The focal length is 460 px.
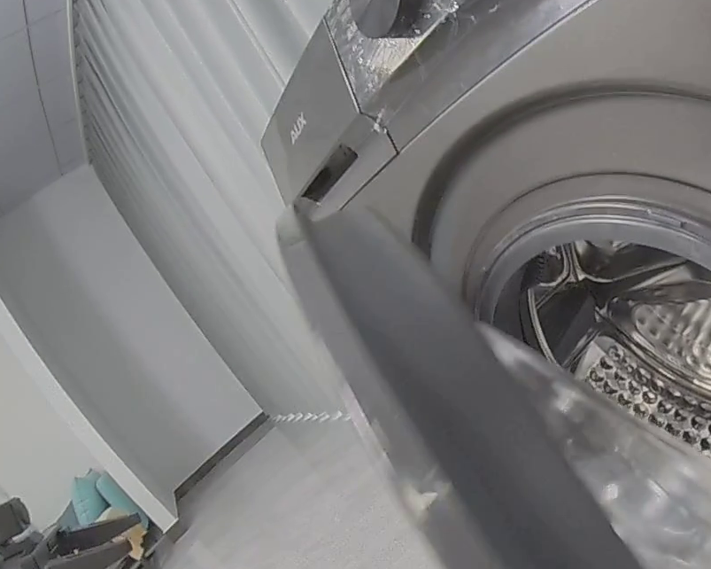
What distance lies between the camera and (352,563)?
1204 mm

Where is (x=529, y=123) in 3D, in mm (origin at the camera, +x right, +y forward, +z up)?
(93, 254, 96)

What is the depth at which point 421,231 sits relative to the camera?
0.391 m

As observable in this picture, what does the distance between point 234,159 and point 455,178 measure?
1644mm

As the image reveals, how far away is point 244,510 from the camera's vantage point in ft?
7.606

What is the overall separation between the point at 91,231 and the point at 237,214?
2346 mm

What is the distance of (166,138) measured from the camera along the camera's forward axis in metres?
2.264

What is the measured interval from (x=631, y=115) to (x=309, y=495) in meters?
1.998

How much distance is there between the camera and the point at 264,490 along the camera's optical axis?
7.887 feet

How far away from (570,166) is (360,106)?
16.3 centimetres

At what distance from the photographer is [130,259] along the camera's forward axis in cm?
385.3

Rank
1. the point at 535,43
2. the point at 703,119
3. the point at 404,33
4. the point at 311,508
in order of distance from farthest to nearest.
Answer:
the point at 311,508, the point at 404,33, the point at 535,43, the point at 703,119

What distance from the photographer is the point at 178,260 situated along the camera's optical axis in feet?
10.868

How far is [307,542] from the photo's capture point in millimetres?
1511

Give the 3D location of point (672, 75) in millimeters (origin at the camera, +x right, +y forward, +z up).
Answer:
(130, 172, 102)

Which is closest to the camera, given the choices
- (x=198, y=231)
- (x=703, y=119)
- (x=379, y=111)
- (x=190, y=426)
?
(x=703, y=119)

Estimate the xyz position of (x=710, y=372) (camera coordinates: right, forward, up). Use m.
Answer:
(0.438, 0.456, -0.090)

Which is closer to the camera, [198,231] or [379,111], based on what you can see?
[379,111]

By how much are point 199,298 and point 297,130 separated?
3.190 meters

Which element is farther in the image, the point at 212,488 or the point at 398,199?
the point at 212,488

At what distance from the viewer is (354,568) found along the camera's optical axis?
1172 millimetres

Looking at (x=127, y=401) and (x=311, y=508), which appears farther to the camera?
(x=127, y=401)

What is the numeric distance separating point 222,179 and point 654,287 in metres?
1.803
